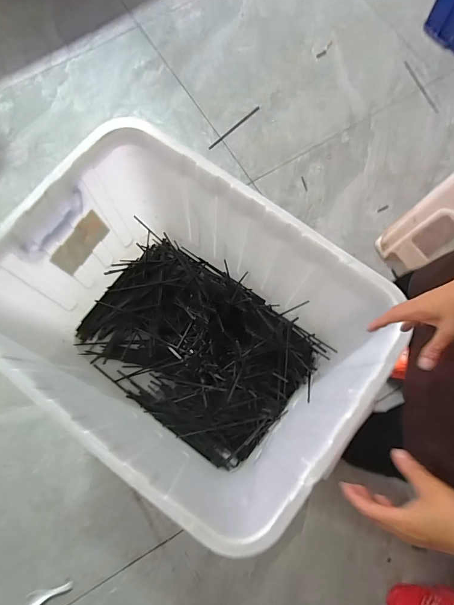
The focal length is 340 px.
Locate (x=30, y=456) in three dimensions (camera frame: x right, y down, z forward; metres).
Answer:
(-0.547, 0.429, 0.875)

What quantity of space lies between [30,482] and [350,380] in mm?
859

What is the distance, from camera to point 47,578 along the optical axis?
775 millimetres

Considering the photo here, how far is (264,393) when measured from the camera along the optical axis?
873 millimetres

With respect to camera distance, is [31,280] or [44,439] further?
[44,439]

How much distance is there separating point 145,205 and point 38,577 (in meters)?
1.00

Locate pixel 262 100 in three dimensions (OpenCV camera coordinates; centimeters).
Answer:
(11.9, -68.7, 124.5)

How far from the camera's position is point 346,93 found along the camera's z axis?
1.26 meters

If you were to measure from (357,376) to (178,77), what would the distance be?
118.6 cm

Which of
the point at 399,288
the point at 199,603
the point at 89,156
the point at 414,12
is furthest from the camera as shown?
the point at 414,12

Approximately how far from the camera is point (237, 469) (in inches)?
32.55

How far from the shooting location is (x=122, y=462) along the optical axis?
0.51m

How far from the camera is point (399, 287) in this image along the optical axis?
0.60 m

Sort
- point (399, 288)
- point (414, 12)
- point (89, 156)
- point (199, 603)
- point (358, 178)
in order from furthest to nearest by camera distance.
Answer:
point (414, 12) → point (358, 178) → point (199, 603) → point (89, 156) → point (399, 288)

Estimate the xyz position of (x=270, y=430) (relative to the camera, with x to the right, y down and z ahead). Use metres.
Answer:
(0.112, 0.337, 0.854)

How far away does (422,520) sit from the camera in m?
0.33

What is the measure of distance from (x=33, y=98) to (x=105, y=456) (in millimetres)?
1271

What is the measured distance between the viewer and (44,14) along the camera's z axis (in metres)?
1.38

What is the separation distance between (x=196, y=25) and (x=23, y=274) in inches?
44.96

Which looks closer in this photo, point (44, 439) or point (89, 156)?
point (89, 156)

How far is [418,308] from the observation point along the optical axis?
411mm

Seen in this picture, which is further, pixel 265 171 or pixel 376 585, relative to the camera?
pixel 265 171

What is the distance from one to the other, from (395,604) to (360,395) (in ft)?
2.12
